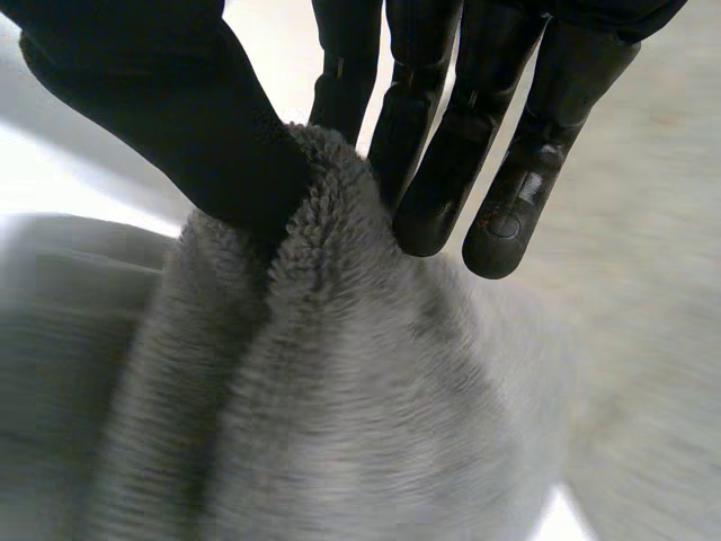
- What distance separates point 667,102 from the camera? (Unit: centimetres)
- Around 62.3 centimetres.
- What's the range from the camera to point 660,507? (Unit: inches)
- That's 19.9 inches.
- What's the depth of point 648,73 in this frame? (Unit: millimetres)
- Point 648,73 sits about 650 millimetres away.
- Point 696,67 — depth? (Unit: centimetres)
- About 61.4 centimetres.
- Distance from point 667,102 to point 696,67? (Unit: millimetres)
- Estimated: 57 millimetres.
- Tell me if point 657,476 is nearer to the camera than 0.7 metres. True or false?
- true
